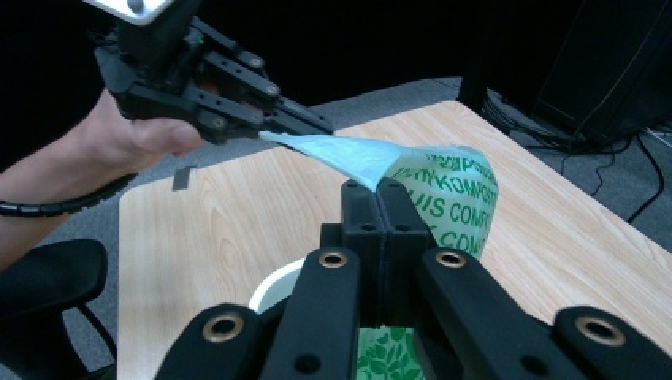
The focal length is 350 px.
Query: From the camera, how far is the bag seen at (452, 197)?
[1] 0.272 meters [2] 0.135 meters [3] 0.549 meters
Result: [2] 0.135 meters
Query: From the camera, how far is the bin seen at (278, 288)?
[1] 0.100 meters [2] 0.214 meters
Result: [2] 0.214 meters
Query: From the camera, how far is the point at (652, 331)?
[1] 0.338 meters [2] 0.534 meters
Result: [1] 0.338 meters
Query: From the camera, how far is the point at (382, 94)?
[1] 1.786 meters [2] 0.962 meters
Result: [1] 1.786 meters
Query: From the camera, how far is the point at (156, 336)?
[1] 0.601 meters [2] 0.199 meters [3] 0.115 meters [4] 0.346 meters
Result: [4] 0.346 meters
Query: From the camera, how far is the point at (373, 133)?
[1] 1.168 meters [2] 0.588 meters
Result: [2] 0.588 meters
